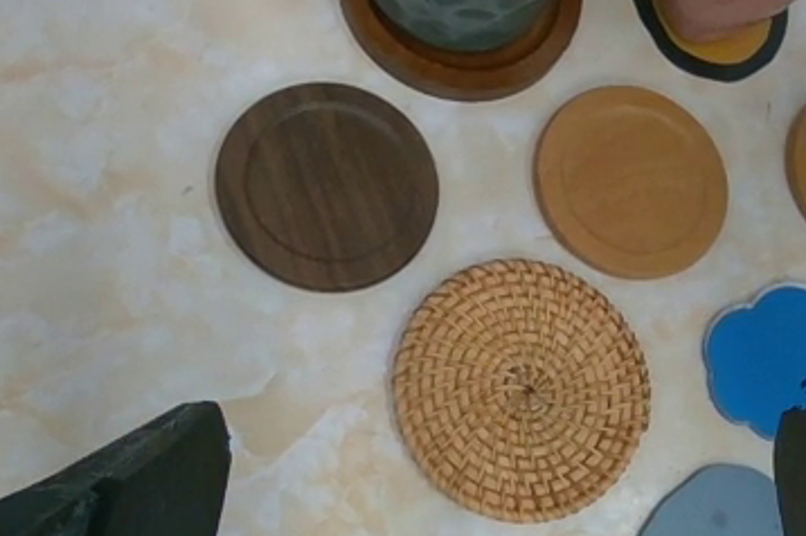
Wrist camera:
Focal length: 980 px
For the brown coaster seen at x=521, y=377, the width is 4.2 inches.
The camera sees the black-and-orange coaster seen at x=726, y=59 at a depth of 18.2 inches.
In camera coordinates, the brown coaster seen at x=521, y=377 has a depth of 15.6 inches.
The distance separating the brown coaster seen at x=521, y=377 and the black-and-orange coaster seen at x=726, y=59 is roughly 7.4 inches.
